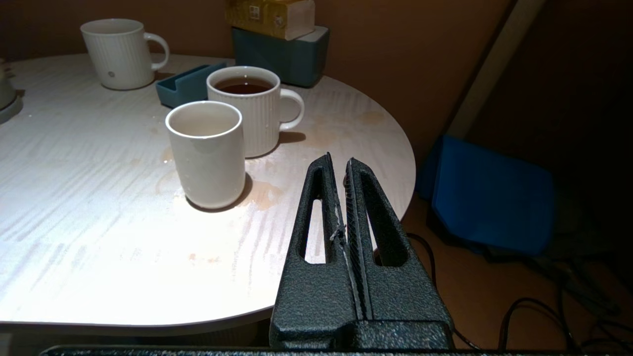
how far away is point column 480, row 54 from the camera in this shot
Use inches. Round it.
28 inches
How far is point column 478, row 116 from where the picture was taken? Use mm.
789 millimetres
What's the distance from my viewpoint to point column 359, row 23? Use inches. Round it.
27 inches
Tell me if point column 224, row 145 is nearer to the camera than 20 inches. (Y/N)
Y
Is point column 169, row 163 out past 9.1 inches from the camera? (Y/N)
Y
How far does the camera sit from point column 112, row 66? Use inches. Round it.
21 inches
